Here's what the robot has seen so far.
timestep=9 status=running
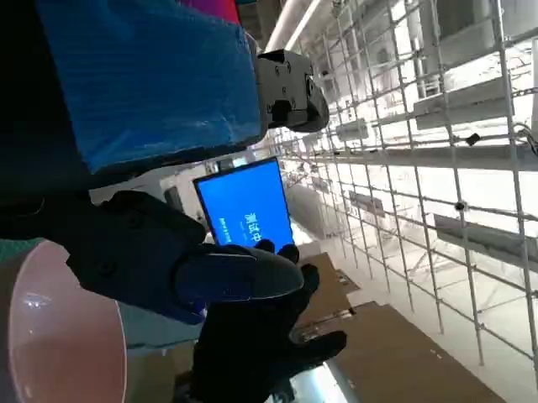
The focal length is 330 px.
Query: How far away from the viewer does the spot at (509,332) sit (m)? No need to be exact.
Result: roughly 2.6 meters
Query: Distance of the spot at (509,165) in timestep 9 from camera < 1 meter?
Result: nope
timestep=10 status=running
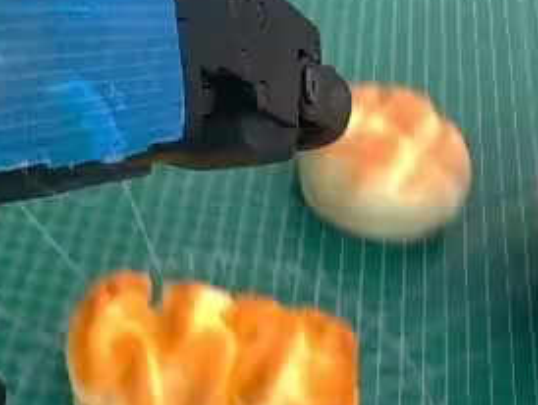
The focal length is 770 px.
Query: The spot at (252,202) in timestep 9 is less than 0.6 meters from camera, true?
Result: nope
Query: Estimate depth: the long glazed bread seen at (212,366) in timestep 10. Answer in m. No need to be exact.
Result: roughly 0.3 meters
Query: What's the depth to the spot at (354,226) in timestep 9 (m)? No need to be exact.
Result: roughly 4.9 meters
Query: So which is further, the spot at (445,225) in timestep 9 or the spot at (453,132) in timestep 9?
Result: the spot at (445,225) in timestep 9
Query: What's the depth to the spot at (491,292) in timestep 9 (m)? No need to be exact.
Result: roughly 2.8 meters
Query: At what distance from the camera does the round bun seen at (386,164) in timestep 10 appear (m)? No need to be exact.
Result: roughly 0.3 meters
